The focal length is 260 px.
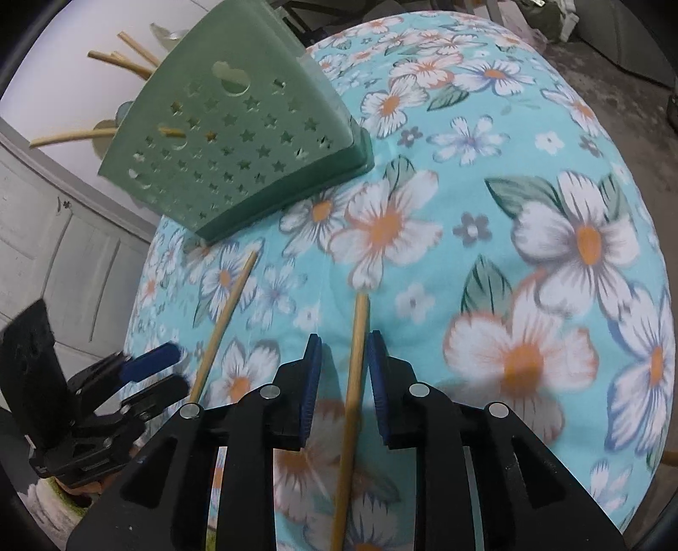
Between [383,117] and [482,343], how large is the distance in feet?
0.546

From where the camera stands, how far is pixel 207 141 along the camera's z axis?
13.1cm

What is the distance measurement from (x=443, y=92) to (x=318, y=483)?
252 millimetres

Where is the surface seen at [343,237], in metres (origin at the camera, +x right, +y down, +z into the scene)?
(-0.002, -0.023, 0.145)

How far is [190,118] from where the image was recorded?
112 millimetres

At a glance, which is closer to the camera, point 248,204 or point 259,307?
point 259,307

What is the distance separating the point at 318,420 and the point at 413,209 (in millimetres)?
115

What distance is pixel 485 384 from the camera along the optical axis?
84mm

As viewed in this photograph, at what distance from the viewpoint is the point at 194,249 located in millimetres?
242

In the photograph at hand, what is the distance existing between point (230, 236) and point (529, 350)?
22.4cm

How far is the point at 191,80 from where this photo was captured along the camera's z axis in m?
0.089

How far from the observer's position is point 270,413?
6.9 centimetres

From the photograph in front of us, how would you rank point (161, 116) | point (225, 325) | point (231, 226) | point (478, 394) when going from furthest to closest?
point (231, 226) > point (225, 325) > point (161, 116) > point (478, 394)

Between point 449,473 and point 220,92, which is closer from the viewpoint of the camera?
point 449,473

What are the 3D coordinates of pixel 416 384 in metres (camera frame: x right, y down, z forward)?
(0.023, 0.035, 0.080)

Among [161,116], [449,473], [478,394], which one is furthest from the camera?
[161,116]

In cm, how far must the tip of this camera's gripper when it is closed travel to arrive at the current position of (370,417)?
3.8

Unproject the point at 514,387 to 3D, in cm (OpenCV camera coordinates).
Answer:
(6.3, 4.1, 7.7)

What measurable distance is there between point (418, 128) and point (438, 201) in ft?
0.207

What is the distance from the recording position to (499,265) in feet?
0.315

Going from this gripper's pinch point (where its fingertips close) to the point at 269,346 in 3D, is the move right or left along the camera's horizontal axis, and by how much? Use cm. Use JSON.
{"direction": "left", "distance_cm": 4.5}

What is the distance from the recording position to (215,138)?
0.130 metres

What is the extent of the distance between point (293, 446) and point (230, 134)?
162 millimetres

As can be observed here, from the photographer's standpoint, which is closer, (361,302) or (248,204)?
(361,302)

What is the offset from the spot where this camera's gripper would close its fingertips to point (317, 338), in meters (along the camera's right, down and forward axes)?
(-0.015, -0.008, -0.010)

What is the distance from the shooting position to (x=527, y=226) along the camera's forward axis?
93 mm

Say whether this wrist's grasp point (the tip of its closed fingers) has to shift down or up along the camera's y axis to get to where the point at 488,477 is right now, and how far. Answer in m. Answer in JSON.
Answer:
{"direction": "down", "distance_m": 0.017}
